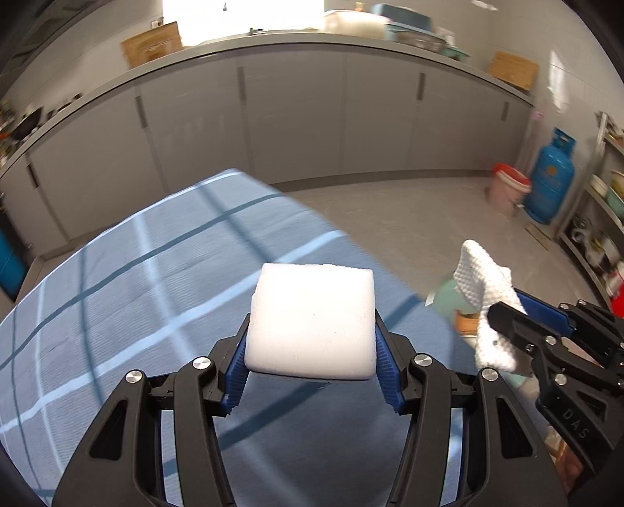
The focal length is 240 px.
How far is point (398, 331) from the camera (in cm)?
16.8
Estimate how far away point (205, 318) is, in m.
0.18
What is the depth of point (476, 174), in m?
1.34
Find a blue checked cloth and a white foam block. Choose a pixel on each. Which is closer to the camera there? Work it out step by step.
Blue checked cloth: at (165, 284), depth ≈ 20.0 cm
White foam block: at (312, 314), depth ≈ 10.1 cm
Comparison: 10.1 < 20.0
Closer to the camera: white foam block
